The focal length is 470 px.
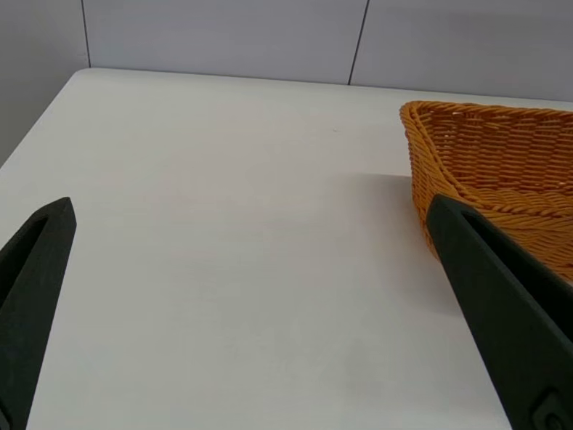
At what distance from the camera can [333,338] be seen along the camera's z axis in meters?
0.349

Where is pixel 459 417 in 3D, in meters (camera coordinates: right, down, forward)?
(0.111, 0.132, 0.316)

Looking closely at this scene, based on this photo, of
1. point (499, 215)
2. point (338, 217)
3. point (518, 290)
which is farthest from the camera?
point (338, 217)

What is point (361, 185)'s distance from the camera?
1.707 feet

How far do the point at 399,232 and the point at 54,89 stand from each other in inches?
22.45

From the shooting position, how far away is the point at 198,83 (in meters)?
0.680

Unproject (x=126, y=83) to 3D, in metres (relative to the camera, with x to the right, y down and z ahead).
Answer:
(-0.227, -0.186, 0.644)

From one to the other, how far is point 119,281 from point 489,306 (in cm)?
31.0

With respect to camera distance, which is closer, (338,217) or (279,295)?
(279,295)

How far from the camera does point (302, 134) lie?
598 millimetres

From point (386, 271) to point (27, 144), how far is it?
1.314ft

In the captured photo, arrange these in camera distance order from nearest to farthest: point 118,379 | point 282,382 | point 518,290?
point 518,290, point 118,379, point 282,382

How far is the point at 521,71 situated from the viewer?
756 millimetres

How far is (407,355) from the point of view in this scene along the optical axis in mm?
349

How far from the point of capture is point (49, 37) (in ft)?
2.141

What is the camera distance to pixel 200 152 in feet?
1.733

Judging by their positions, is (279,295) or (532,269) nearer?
(532,269)

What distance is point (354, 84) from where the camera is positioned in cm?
74.4

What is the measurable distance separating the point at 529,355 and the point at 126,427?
0.247m

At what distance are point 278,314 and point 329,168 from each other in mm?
228

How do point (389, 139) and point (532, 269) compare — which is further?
point (389, 139)

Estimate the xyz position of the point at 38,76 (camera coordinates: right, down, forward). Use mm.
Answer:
(-383, -215, 686)

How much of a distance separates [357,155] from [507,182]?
16.0 centimetres
